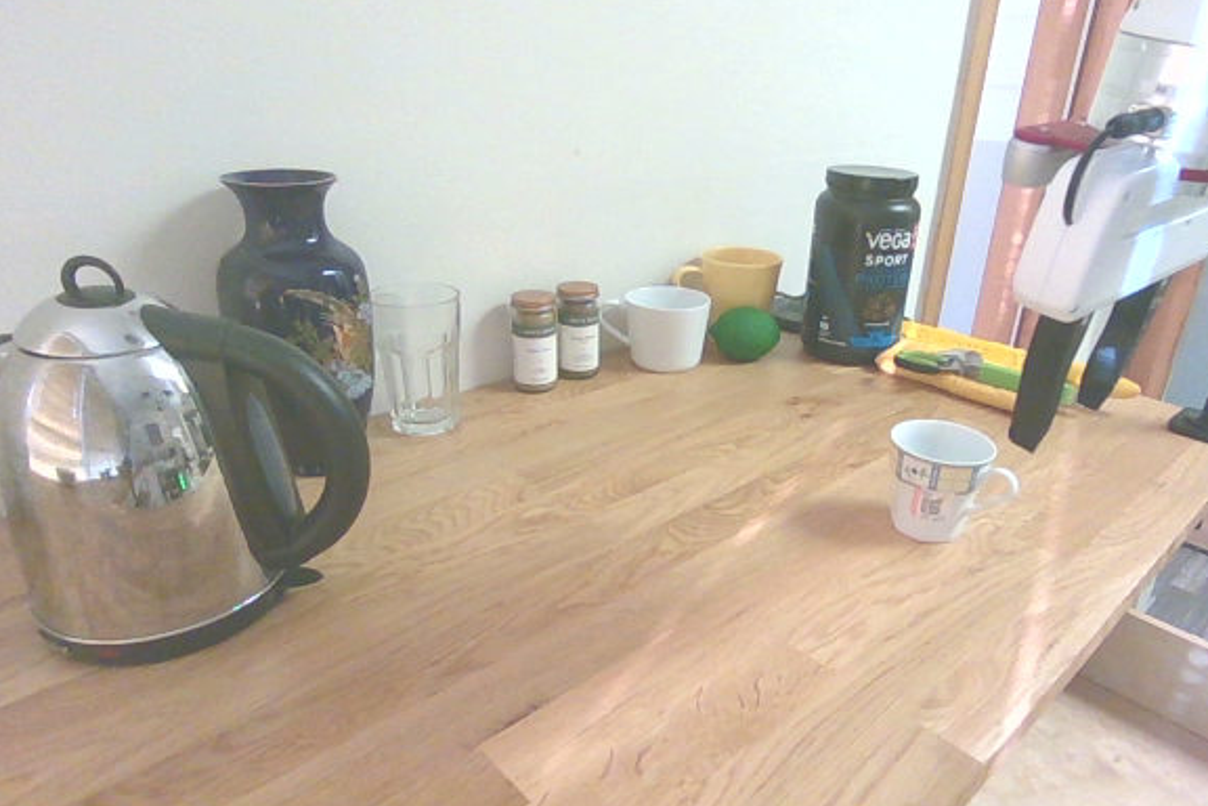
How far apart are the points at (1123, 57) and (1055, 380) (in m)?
0.168
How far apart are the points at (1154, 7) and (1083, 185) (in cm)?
10.0
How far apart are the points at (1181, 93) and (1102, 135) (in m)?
0.057
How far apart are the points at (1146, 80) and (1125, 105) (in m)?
0.014
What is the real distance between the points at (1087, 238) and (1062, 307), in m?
0.036
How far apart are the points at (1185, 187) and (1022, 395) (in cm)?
13.7
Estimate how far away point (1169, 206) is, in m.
0.435
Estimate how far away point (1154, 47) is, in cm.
39.4
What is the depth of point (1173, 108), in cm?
39.5
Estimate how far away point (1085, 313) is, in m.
0.438
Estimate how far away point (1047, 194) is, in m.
0.400
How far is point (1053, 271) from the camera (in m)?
0.403
